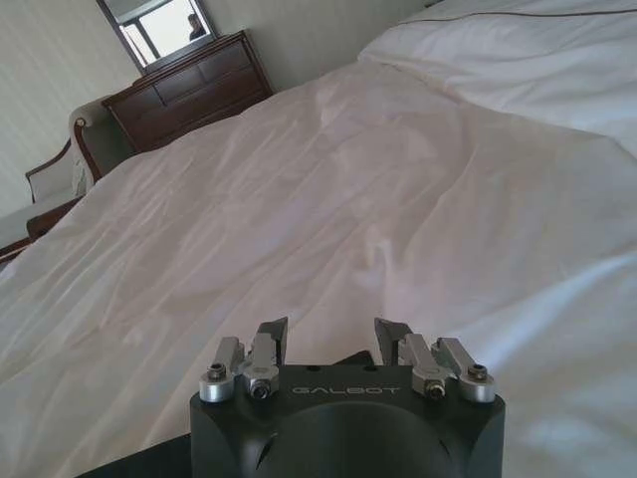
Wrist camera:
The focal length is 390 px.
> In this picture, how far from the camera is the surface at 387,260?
15.5 inches from the camera.
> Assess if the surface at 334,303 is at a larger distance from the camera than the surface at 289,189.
no
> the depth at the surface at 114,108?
Looks like 111.4 inches.
